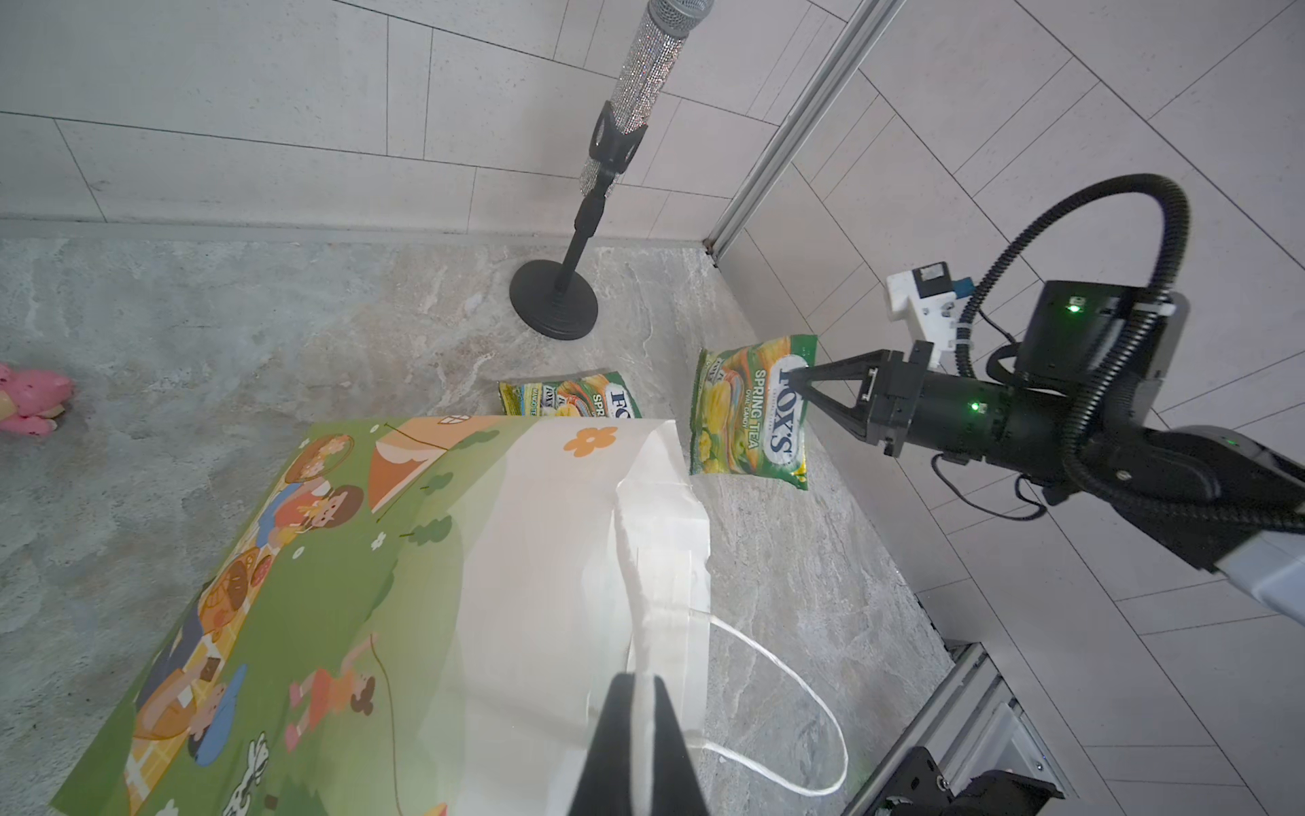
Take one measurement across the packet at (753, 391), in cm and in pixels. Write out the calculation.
Actual size ≈ 12.6 cm
Edges: (747, 474), (757, 343)
Size in pixels = √((757 - 747)² + (474 - 343)²) = 131 px
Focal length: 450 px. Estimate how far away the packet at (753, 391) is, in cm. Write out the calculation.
Distance from the camera = focal length × actual size / size in pixels = 450 × 12.6 / 131 = 43.3 cm
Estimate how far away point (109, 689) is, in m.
0.27
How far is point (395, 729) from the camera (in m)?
0.14
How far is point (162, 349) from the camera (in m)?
0.36
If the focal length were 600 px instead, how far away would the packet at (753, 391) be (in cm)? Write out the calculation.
Distance from the camera = focal length × actual size / size in pixels = 600 × 12.6 / 131 = 57.7 cm
